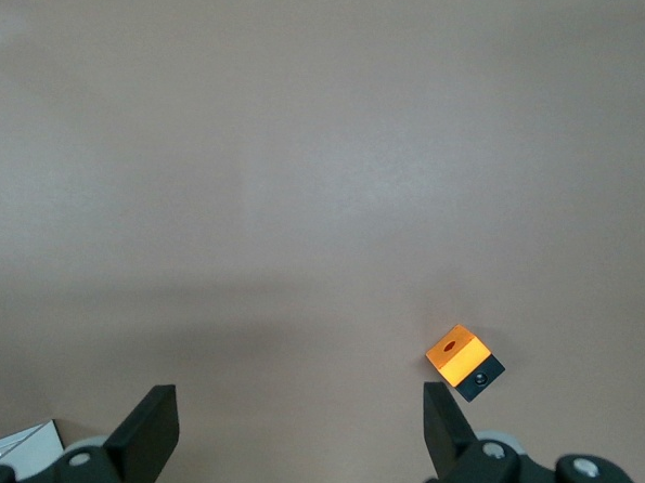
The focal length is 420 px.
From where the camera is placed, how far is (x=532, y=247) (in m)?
0.644

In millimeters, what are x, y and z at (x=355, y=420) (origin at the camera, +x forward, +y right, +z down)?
(662, 51, 284)

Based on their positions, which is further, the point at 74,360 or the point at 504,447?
the point at 74,360

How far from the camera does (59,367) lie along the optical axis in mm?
651

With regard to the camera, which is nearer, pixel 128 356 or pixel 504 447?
pixel 504 447

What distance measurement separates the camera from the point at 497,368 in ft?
1.910

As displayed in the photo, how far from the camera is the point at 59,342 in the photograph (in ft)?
2.128

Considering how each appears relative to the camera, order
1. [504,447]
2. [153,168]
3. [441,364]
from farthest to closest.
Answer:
[153,168]
[441,364]
[504,447]

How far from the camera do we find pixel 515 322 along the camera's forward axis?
652 millimetres

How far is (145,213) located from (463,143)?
1.621 feet

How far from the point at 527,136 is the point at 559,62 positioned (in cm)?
12.2

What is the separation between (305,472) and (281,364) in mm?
182

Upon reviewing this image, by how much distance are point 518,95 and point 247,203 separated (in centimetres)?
44.3

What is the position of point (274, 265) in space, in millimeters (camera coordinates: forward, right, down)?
(644, -73, 37)

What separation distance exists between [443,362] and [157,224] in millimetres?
468

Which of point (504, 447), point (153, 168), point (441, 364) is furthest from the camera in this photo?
point (153, 168)

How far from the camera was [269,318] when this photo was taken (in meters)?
0.649

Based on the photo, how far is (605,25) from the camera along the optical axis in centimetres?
62.1

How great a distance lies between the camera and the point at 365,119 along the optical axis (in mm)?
630

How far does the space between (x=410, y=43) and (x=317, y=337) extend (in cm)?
46.8

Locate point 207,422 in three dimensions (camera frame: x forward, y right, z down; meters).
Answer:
(0.660, -0.180, 0.285)

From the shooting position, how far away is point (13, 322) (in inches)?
25.42

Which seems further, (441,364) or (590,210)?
(590,210)
